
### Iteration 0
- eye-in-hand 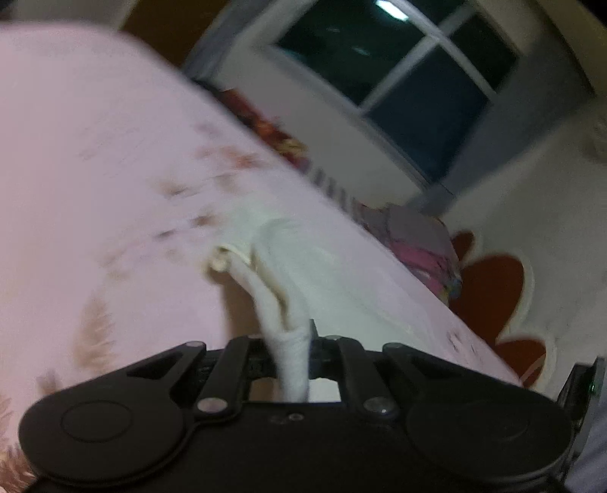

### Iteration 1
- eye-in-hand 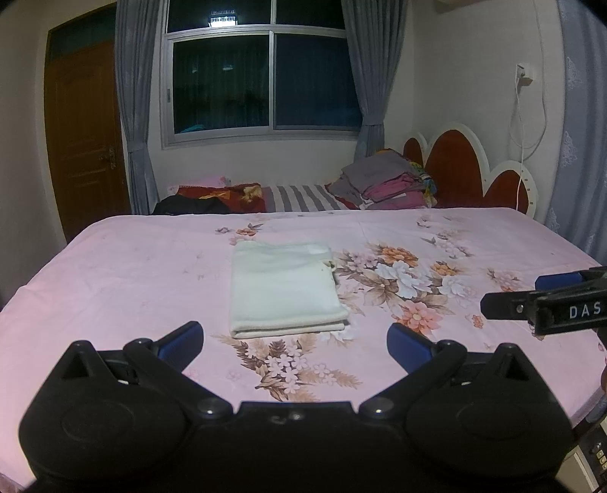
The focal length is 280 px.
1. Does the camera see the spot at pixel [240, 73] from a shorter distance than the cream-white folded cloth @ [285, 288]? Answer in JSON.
{"value": false}
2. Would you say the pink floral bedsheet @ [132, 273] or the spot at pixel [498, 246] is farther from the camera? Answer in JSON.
{"value": "spot at pixel [498, 246]"}
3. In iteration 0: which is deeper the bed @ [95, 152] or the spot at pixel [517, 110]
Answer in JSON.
{"value": "spot at pixel [517, 110]"}
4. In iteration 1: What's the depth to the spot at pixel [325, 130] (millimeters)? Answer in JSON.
{"value_mm": 2110}
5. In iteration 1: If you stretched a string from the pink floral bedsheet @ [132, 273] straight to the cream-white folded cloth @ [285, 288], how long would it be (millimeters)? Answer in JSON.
{"value_mm": 334}
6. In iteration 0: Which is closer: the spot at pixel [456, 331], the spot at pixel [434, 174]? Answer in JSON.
{"value": "spot at pixel [456, 331]"}
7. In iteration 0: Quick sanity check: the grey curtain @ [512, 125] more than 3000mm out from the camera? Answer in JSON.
{"value": false}
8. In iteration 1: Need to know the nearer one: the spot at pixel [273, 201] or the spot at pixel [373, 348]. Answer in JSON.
{"value": "spot at pixel [373, 348]"}
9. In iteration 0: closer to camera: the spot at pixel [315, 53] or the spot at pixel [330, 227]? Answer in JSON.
{"value": "spot at pixel [330, 227]"}
